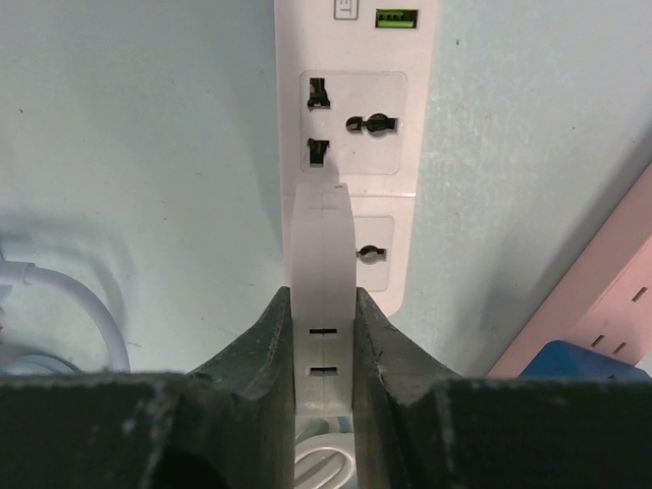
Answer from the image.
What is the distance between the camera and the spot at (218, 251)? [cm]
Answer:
Maybe 19.9 centimetres.
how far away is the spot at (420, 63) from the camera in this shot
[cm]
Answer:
That's 13.4 centimetres.
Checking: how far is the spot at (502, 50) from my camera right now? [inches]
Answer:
Close to 6.4 inches.
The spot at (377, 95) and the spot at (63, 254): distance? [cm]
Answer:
Straight line: 15.5 centimetres.
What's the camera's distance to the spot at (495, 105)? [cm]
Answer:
Looks like 17.3 centimetres.
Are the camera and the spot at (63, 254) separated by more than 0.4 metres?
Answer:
nope
